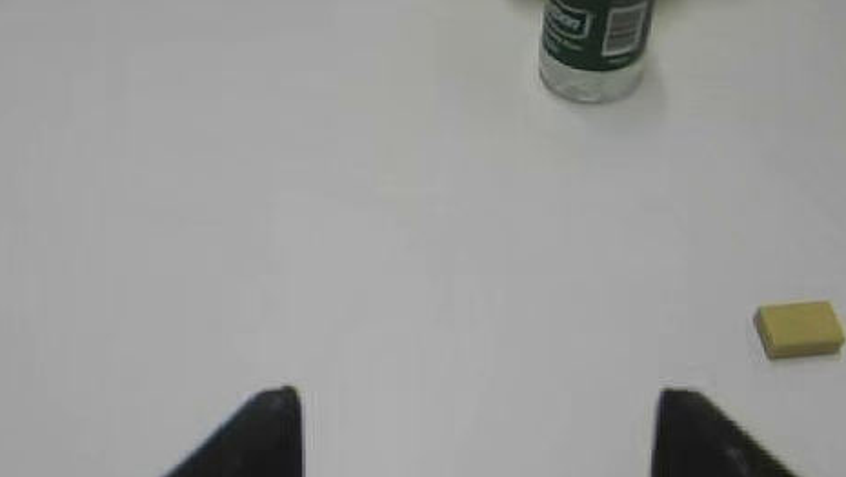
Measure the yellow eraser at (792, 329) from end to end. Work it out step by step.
True span: about 3.4 cm
Edges: (760, 333), (841, 325)
Span in the image = sqrt((841 - 760)^2 + (333 - 325)^2) = 81 px
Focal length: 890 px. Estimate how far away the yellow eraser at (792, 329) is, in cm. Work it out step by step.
Distance = focal length * true span / span in the image = 890 * 3.4 / 81 = 37.4 cm
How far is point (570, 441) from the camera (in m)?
0.37
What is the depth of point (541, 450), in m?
0.36
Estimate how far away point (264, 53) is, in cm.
52.0
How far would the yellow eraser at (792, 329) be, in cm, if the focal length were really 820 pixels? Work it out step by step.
Distance = focal length * true span / span in the image = 820 * 3.4 / 81 = 34.4 cm
